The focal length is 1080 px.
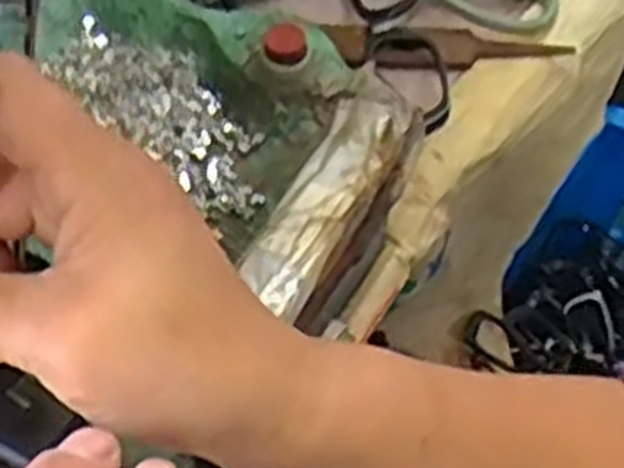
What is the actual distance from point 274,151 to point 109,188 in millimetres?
230

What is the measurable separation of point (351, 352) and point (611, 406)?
0.305 ft

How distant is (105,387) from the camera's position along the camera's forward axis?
0.250 metres

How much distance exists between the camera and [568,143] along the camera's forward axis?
66.7 centimetres

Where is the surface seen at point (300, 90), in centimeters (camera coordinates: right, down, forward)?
(-0.5, -6.2, 48.1)

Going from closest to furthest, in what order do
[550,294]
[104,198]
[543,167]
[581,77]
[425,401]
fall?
[104,198] → [425,401] → [581,77] → [543,167] → [550,294]

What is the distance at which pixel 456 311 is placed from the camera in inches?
33.74

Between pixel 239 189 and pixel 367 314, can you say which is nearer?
pixel 239 189

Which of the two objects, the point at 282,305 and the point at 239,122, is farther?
the point at 239,122

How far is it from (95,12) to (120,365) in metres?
0.299

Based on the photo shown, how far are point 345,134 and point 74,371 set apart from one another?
0.244 metres

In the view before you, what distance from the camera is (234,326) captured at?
261 millimetres

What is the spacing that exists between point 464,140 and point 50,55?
20.8cm

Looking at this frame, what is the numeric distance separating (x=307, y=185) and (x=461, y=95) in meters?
0.135

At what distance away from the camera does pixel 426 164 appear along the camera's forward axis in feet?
1.771

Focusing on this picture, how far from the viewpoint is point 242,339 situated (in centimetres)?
25.9

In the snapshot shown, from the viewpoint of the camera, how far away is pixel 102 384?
0.250m

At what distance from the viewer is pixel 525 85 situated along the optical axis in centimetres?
57.7

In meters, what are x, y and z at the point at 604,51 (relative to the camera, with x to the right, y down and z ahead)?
(0.168, -0.104, 0.641)

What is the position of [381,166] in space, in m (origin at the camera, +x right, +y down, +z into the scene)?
(0.029, -0.028, 0.461)

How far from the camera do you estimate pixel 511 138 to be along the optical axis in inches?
22.62

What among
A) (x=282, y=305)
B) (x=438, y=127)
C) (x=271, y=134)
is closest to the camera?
(x=282, y=305)

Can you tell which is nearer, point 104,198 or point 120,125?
point 104,198
